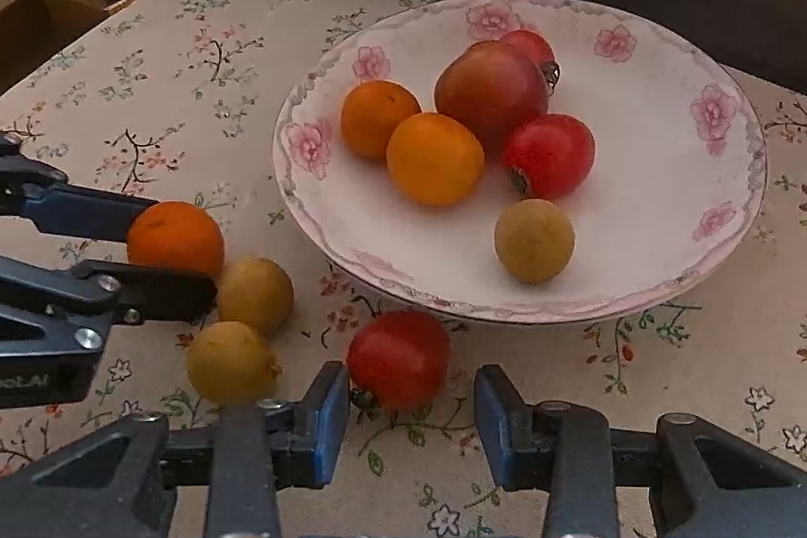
If the white floral plate at (737, 201) were picked up and set down at the red tomato at (398, 358), which way would it have moved across the image: left or right?
Options: right | left
Answer:
left
What vertical direction in the picture is the white floral plate at (737, 201) from the red tomato at (398, 358), up or down?
Options: up | down
Answer:
up
